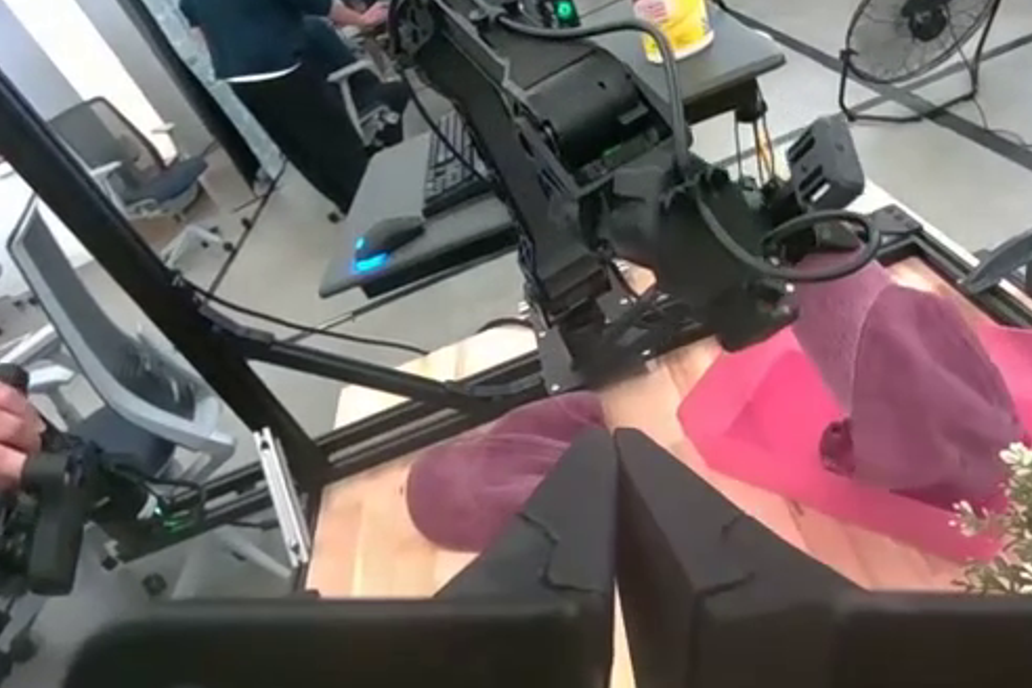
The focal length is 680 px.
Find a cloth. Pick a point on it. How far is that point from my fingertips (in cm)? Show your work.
Where the fingertips would meet: pixel (613, 460), depth ≈ 10.9 cm
Cloth: pixel (477, 475), depth ≈ 66.2 cm
Ahead = object depth - fingertip depth = 66.2 - 10.9 = 55.3 cm
Right of the fingertips ≈ -7.8 cm
Down from the fingertips ≈ 10.9 cm
Total distance = √(ahead² + right² + down²) = √(55.3² + (-7.8)² + 10.9²) = 56.9 cm
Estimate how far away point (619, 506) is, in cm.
8.0
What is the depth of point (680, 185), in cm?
34.7
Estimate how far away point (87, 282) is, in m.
1.625
